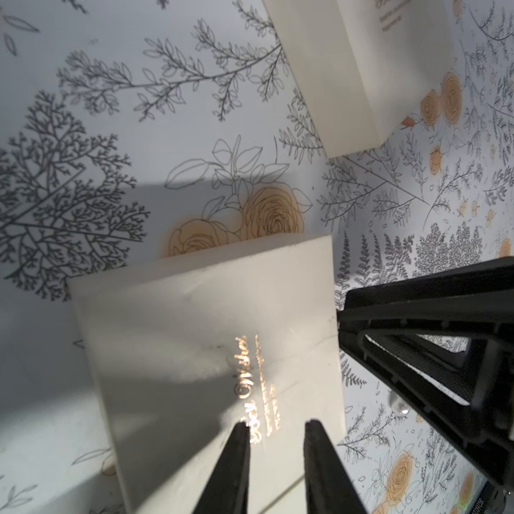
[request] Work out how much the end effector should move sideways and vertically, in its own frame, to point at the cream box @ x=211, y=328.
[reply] 1.9 cm left, then 2.9 cm up
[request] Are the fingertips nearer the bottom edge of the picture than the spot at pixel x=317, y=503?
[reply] no
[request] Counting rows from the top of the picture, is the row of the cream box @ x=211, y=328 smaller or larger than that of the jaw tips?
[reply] smaller
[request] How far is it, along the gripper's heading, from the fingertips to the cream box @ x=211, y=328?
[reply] 1.3 cm
